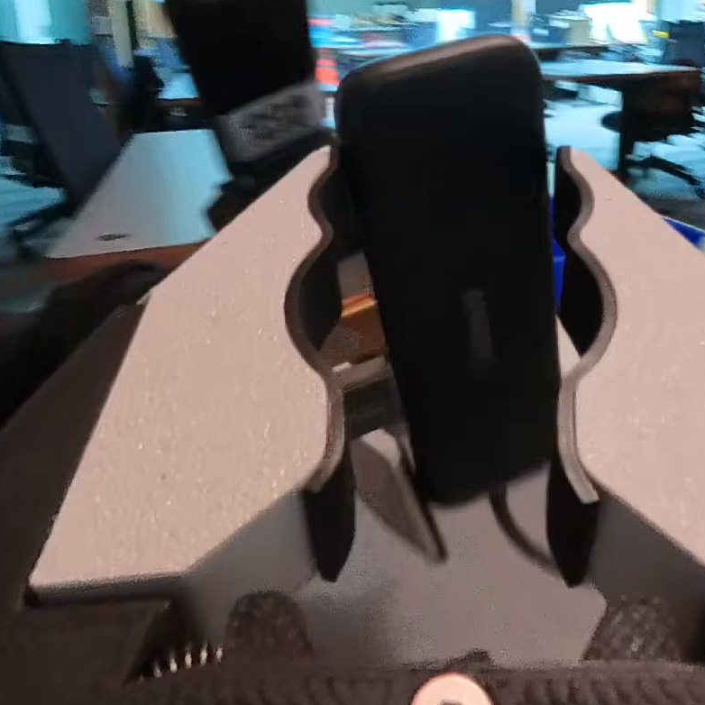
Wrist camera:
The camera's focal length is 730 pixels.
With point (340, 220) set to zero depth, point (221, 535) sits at -2.2 inches.
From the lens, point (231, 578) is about 2.8 inches away.
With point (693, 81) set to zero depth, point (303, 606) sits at -118.9 inches.
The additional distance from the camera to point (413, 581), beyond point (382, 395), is 7.2 inches.
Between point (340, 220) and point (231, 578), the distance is 2.8 inches.
